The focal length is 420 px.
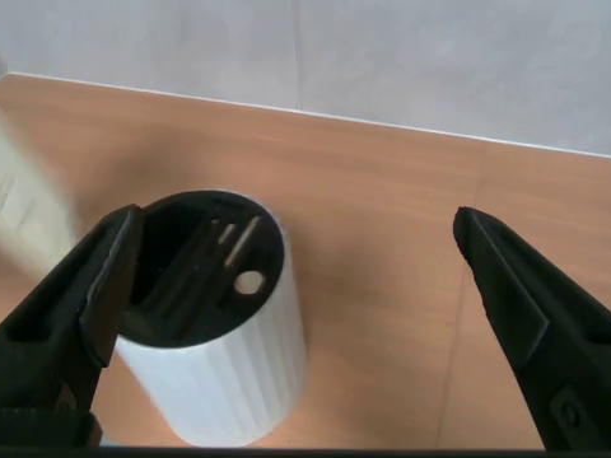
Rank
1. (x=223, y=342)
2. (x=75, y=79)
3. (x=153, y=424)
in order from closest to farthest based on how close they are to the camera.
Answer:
(x=223, y=342)
(x=153, y=424)
(x=75, y=79)

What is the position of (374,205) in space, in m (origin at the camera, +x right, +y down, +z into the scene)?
(0.091, -0.032, 0.567)

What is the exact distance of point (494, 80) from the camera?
0.57 metres

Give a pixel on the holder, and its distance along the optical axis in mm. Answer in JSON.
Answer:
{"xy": [217, 332], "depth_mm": 253}

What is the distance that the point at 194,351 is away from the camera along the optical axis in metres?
0.25

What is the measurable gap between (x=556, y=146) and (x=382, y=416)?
467mm

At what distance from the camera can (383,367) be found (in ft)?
1.35

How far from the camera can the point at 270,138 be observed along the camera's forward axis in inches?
27.31

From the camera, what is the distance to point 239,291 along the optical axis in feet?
0.90

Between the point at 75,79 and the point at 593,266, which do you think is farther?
the point at 75,79

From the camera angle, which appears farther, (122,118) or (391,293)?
(122,118)

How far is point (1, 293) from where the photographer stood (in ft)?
1.63

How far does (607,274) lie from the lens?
473 mm

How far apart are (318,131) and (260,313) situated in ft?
1.58

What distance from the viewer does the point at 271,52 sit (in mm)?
647

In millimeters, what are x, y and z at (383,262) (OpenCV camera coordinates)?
(90, 39, 500)

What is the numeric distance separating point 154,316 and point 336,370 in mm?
217

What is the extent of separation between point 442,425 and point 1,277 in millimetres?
548
